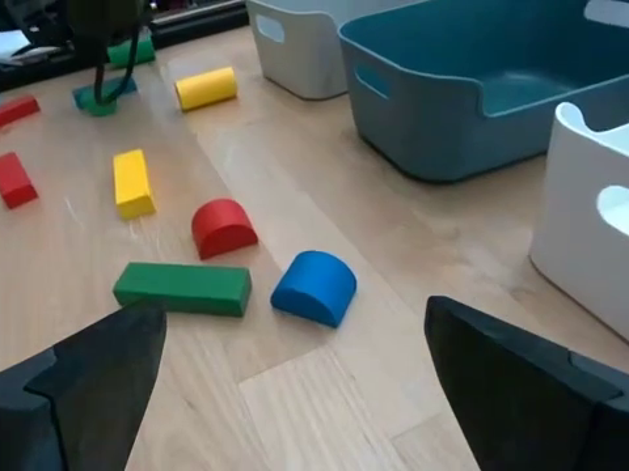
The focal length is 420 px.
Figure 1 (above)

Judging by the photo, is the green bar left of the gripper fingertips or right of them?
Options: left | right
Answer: left
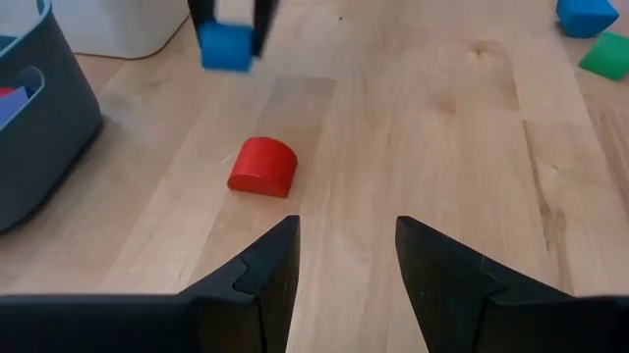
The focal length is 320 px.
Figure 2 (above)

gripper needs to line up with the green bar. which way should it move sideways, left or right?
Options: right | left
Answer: right
